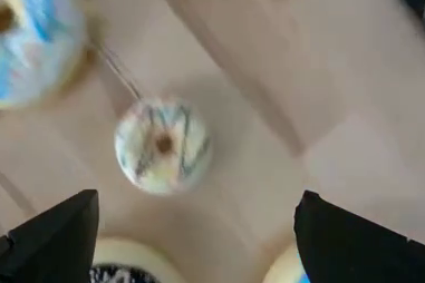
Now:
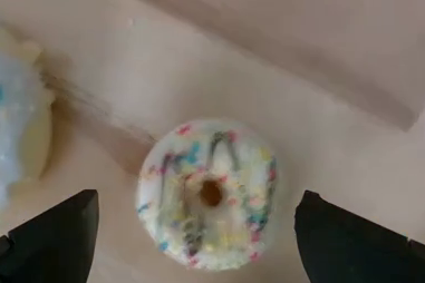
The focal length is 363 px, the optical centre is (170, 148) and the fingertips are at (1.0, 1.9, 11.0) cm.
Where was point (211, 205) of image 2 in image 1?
[161, 149]
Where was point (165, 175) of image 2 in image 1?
[141, 120]
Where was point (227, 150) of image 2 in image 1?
[184, 120]
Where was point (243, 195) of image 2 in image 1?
[182, 151]
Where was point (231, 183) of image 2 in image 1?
[179, 142]
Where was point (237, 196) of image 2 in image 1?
[178, 150]
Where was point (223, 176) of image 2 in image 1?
[176, 135]
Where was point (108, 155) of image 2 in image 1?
[108, 95]
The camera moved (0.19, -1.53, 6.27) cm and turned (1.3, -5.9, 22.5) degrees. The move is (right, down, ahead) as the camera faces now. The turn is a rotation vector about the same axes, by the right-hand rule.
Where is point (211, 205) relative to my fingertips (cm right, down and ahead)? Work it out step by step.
In image 1: (161, 149)
Lens distortion: small
Corrected for the turn = (161, 149) rotated by (-1.3, 5.9, -22.5) degrees = (200, 153)
Disparity in y = 153 - 205 = -52 px
Pixels from centre = 153 - 148 = 5 px
Depth = (focal length * move down - pixels from centre * move ahead) / disparity = (363 * (-1.53) - 5 * 6.27) / (-52) = (-555.39 - 31.35) / (-52) = -586.74 / (-52) = 11.3 cm
Right of the camera = (x - centre x) * depth / focal length = (211 - 170) * 11.3 / 363 = 1.3 cm
Down from the camera = (y - centre y) * depth / focal length = (205 - 148) * 11.3 / 363 = 1.8 cm
From the fingertips = (right, down, depth) - fingertips = (1.3, 1.8, 11.3) - (1.0, 1.9, 11.0) = (0.3, -0.1, 0.3) cm
Between the fingers? yes
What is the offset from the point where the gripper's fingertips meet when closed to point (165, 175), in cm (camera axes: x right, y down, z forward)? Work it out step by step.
In image 1: (141, 120)
Lens distortion: small
Corrected for the turn = (141, 120) rotated by (-1.3, 5.9, -22.5) degrees = (171, 134)
Disparity in y = 134 - 175 = -41 px
Pixels from centre = 134 - 148 = -14 px
Depth = (focal length * move down - pixels from centre * move ahead) / disparity = (363 * (-1.53) - (-14) * 6.27) / (-41) = (-555.39 - (-87.78)) / (-41) = -467.61 / (-41) = 11.4 cm
Right of the camera = (x - centre x) * depth / focal length = (165 - 170) * 11.4 / 363 = -0.2 cm
Down from the camera = (y - centre y) * depth / focal length = (175 - 148) * 11.4 / 363 = 0.8 cm
From the fingertips = (right, down, depth) - fingertips = (-0.2, 0.8, 11.4) - (1.0, 1.9, 11.0) = (-1.2, -1.1, 0.4) cm
Between the fingers? maybe
